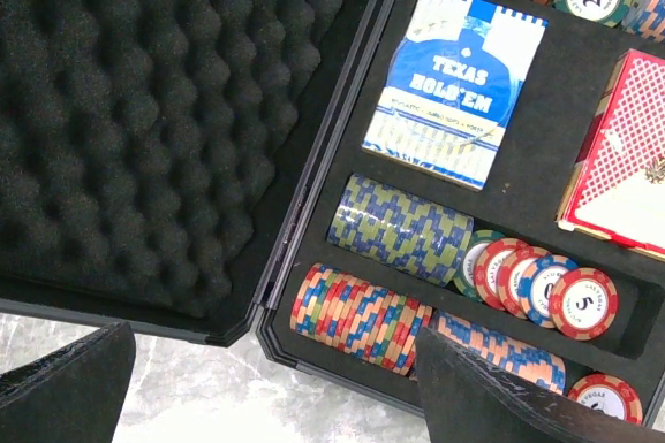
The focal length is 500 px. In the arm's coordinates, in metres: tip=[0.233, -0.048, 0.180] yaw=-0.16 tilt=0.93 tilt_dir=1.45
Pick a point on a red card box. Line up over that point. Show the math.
Red card box: at (659, 151)
Spot straight below the gripper: (293, 322)
Gap right in the picture ≈ 0.179 m
Gap up in the picture ≈ 0.087 m
Picture right, in the arm's axes = (cos(yaw), sin(yaw)) = (cos(-0.16), sin(-0.16)) = (0.987, -0.159)
Picture up, in the arm's axes = (-sin(yaw), cos(yaw)) = (0.159, 0.987)
Move = gap right * picture right + gap up * picture up = 0.179 * (0.987, -0.159) + 0.087 * (0.159, 0.987) = (0.191, 0.057) m
Goal = tip + move = (0.233, -0.048) + (0.191, 0.057) = (0.424, 0.009) m
Length of the move = sqrt(0.191^2 + 0.057^2) = 0.199 m
Lined up before the move (within 0.02 m)? 0.199 >= 0.02, so no
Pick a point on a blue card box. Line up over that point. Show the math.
Blue card box: at (456, 86)
Spot straight below the gripper: (293, 322)
Gap right in the picture ≈ 0.082 m
Gap up in the picture ≈ 0.121 m
Picture right, in the arm's axes = (cos(yaw), sin(yaw)) = (cos(-0.16), sin(-0.16)) = (0.987, -0.159)
Picture up, in the arm's axes = (-sin(yaw), cos(yaw)) = (0.159, 0.987)
Move = gap right * picture right + gap up * picture up = 0.082 * (0.987, -0.159) + 0.121 * (0.159, 0.987) = (0.100, 0.106) m
Goal = tip + move = (0.233, -0.048) + (0.100, 0.106) = (0.333, 0.058) m
Length of the move = sqrt(0.100^2 + 0.106^2) = 0.146 m
Lined up before the move (within 0.02 m)? 0.146 >= 0.02, so no
